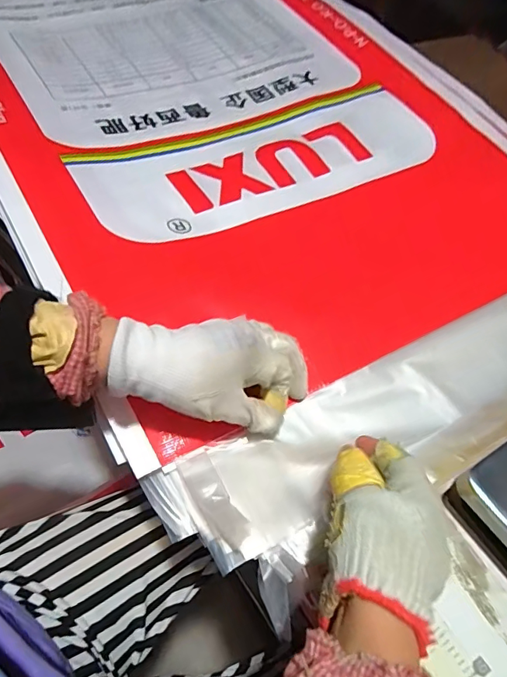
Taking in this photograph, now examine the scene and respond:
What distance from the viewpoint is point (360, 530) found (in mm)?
242

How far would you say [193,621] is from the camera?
36.00 inches

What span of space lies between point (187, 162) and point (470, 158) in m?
0.331

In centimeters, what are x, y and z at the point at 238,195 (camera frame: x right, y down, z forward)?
(-1.6, -14.0, 50.0)

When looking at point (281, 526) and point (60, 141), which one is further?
point (60, 141)

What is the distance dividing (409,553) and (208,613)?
86.8 centimetres

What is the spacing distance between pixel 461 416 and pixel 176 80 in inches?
20.80

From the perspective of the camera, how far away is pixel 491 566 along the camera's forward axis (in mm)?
346

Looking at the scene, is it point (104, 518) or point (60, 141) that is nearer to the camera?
point (104, 518)

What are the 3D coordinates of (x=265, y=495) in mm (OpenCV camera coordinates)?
(9, 120, 331)

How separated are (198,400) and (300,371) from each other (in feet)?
0.328

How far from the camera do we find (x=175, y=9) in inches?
29.09

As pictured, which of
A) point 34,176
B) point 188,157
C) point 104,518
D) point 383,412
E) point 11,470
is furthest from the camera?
point 11,470

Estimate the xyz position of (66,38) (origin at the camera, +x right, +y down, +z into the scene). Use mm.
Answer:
(-248, -383, 665)

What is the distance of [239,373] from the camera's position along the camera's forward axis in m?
0.311

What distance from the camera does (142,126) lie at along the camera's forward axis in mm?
563

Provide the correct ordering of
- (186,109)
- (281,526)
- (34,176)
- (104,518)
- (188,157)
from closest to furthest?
(281,526), (104,518), (34,176), (188,157), (186,109)

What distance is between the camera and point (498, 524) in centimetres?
32.6

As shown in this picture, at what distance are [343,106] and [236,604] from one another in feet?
3.040

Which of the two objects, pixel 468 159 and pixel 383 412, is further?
pixel 468 159

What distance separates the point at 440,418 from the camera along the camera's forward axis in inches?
15.31

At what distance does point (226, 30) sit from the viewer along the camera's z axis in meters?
0.709

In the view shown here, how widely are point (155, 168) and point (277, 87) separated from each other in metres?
0.225
